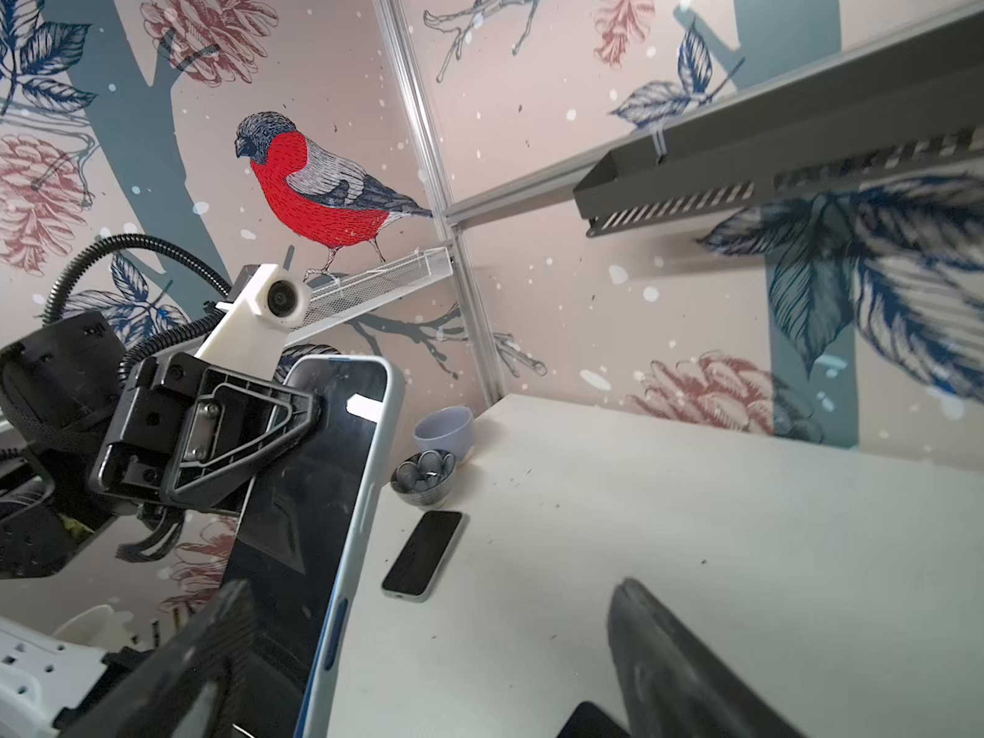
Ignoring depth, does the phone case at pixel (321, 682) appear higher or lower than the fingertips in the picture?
Lower.
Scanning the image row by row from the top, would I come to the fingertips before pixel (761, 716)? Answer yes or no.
Yes.
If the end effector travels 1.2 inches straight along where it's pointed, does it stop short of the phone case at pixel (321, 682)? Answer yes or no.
No.
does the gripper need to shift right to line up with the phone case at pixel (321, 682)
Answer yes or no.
No.
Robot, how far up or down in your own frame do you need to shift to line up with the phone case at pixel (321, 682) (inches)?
2.7 down
